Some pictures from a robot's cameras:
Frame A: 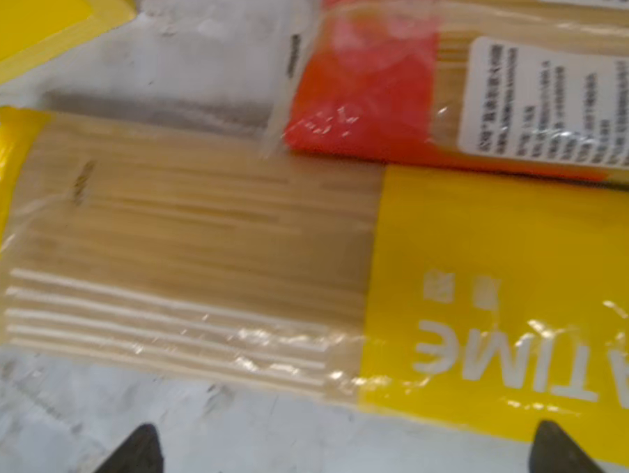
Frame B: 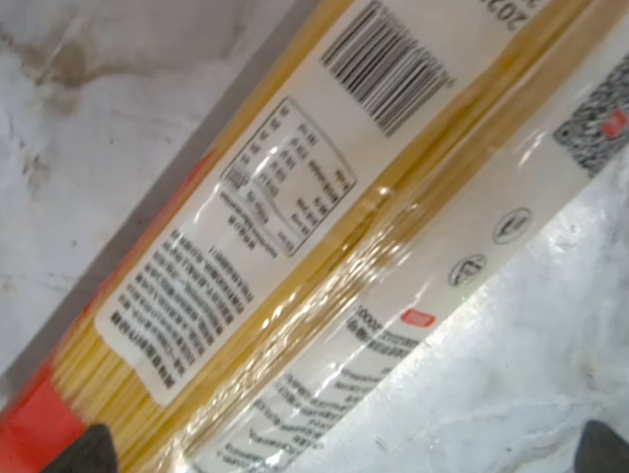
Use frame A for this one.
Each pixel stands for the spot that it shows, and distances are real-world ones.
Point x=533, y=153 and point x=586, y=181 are 2.4 cm apart.
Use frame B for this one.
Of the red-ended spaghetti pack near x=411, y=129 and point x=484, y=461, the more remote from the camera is point x=484, y=461.
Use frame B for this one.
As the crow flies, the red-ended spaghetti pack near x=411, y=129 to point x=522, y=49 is 3.0 cm.
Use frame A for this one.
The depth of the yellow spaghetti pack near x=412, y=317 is 13.9 cm.
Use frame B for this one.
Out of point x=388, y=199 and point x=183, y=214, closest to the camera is point x=388, y=199.
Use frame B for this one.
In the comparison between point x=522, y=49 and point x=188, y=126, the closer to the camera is point x=522, y=49.
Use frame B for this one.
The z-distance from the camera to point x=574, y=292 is 14.9 cm.
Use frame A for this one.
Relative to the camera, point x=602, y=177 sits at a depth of 14.2 cm.
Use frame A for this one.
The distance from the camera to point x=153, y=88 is 19.3 cm.
